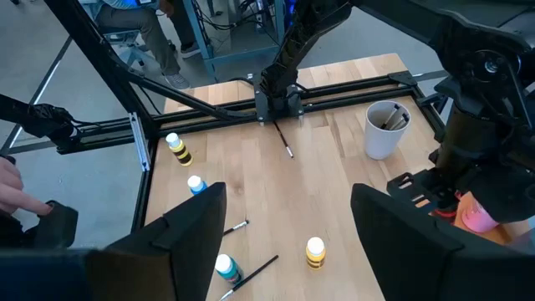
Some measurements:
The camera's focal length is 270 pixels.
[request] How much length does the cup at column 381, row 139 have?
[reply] Estimated 13.0 centimeters.
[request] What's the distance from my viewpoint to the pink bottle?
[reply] About 48.7 centimeters.
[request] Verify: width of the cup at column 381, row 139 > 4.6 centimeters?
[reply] Yep.
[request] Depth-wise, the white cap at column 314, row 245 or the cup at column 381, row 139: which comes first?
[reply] It's the white cap.
